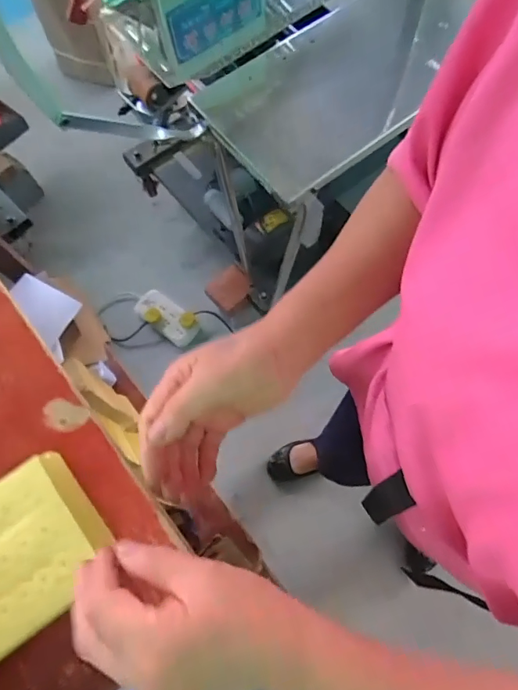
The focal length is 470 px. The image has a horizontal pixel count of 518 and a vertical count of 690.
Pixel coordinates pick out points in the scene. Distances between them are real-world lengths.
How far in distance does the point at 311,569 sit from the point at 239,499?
0.24 metres

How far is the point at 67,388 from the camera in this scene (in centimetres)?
46.7

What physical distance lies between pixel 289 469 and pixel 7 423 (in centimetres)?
88.4

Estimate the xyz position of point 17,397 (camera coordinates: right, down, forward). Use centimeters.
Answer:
(-24.0, 5.3, 46.6)

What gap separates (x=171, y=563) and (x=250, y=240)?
94.3 centimetres

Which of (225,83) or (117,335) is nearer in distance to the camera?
(225,83)

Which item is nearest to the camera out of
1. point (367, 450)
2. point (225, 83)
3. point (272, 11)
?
point (367, 450)

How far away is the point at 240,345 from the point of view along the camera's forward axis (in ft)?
1.10

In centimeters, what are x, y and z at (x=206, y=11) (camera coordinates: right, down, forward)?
(-10.9, -68.6, 96.1)

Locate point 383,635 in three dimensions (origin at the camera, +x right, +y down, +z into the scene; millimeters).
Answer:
(277, 649, 1044)

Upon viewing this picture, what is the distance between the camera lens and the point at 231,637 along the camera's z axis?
0.799 ft

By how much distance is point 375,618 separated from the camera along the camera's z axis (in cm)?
107.2

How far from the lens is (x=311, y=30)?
78.4cm

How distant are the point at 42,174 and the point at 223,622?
159.3 cm

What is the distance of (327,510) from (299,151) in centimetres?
89.2

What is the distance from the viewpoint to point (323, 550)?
46.41 inches

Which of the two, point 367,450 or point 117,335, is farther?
point 117,335

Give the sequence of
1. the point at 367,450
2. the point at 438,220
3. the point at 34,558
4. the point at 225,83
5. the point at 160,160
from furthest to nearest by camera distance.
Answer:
the point at 160,160 > the point at 225,83 > the point at 367,450 > the point at 34,558 > the point at 438,220

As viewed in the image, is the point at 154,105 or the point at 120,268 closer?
the point at 154,105

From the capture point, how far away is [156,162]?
1.36m

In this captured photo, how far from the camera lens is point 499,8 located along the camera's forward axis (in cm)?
26.9

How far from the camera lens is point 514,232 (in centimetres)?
22.0
